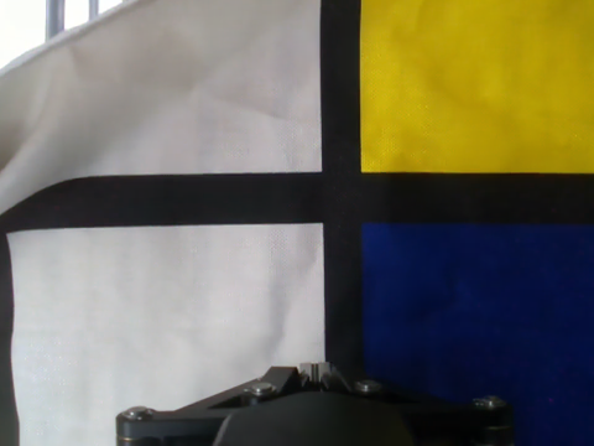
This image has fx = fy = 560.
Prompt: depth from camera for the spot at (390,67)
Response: 28.9 cm or so.

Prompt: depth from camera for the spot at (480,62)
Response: 28.7 cm or so.

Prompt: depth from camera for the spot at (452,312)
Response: 29.7 cm or so.

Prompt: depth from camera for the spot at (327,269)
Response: 29.9 cm or so.

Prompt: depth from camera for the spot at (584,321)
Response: 29.3 cm or so.

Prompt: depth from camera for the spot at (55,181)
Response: 29.4 cm or so.

